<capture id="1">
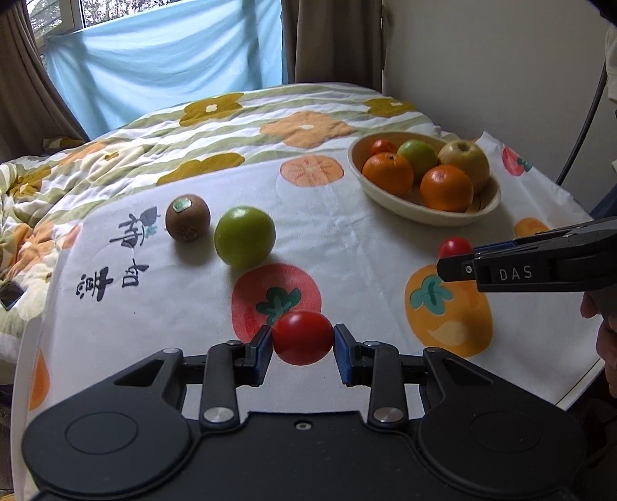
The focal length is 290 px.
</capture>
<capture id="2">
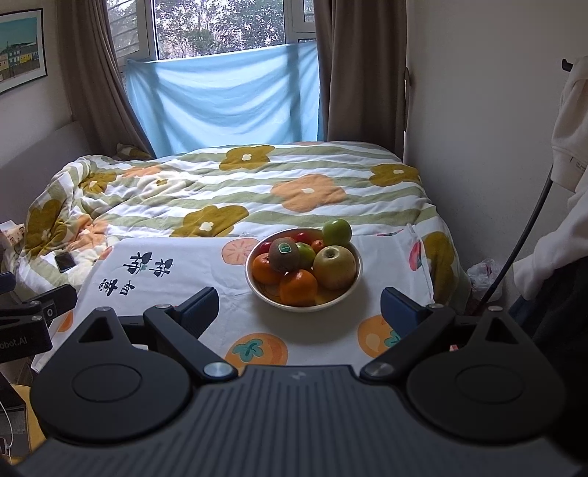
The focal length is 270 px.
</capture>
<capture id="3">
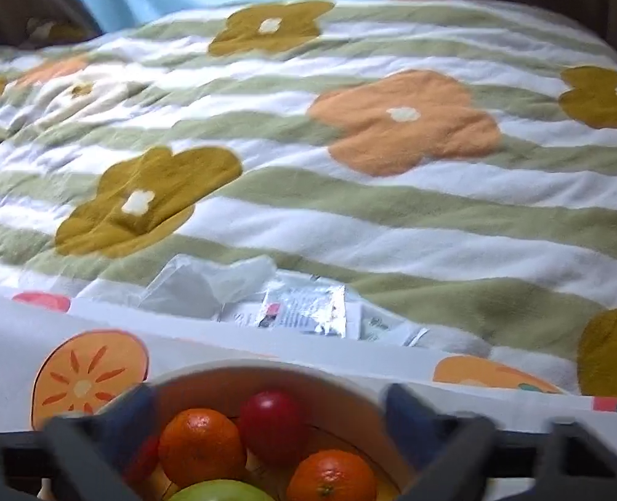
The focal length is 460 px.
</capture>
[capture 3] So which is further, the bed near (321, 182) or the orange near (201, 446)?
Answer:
bed
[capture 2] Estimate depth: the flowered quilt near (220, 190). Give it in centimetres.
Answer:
111.9
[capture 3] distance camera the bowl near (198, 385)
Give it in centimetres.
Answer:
19.8
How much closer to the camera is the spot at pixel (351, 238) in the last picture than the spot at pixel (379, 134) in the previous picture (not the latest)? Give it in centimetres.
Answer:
103.0
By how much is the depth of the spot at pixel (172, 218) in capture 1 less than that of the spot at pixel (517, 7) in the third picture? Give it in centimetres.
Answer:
63.9
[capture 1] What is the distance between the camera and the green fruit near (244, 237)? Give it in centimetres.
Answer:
23.4
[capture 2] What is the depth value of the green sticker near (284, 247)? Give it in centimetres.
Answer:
42.1
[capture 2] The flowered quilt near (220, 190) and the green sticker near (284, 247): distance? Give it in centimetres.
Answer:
78.3
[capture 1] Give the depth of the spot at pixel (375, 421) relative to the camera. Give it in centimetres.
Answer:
6.0
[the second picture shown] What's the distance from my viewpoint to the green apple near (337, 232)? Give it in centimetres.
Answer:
47.0
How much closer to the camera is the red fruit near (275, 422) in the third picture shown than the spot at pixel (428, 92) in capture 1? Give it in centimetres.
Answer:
83.0
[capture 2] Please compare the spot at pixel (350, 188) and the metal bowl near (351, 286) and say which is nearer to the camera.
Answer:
metal bowl near (351, 286)
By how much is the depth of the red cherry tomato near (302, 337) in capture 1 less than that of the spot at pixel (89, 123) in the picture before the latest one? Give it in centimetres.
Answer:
126.3
